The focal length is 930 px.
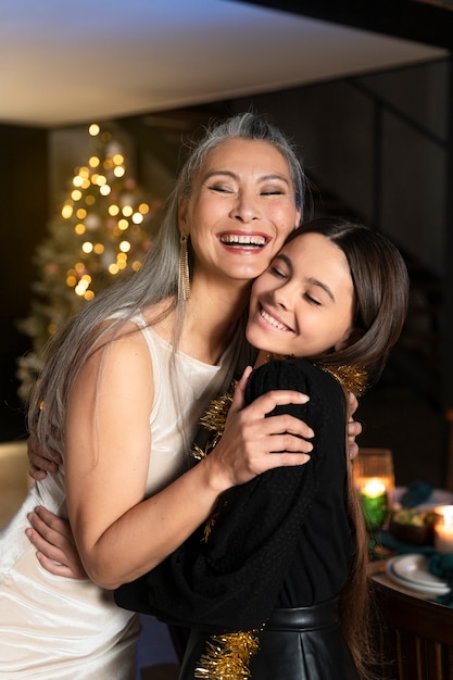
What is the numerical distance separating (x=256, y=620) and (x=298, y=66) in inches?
190

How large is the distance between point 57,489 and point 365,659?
67cm

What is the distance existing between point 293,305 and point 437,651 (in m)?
0.63

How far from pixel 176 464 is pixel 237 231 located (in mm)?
429

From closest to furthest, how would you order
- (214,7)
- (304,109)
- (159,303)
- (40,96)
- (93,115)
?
(159,303)
(214,7)
(40,96)
(93,115)
(304,109)

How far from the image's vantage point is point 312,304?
1.55 m

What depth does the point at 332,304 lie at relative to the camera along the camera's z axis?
1542 mm

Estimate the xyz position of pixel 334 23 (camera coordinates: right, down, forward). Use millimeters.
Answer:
(503, -1482, 4344)

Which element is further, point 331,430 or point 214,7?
point 214,7

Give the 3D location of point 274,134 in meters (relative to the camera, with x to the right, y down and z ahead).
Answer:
(0.09, -0.40, 1.78)

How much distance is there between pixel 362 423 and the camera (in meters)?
1.88

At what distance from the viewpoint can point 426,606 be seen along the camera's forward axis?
1553 mm

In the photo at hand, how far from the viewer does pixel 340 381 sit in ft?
4.99

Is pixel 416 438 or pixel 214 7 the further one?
pixel 416 438

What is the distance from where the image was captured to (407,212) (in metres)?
10.5

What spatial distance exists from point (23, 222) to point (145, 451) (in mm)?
7313

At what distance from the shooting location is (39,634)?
1.72 meters

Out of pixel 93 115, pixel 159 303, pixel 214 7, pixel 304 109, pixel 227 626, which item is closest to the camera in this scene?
pixel 227 626

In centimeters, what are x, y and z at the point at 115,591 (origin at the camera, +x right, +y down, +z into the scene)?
(-19, 42, 155)

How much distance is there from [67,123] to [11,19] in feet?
13.9

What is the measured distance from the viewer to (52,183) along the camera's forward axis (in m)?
8.80

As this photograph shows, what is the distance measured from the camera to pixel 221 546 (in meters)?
1.31
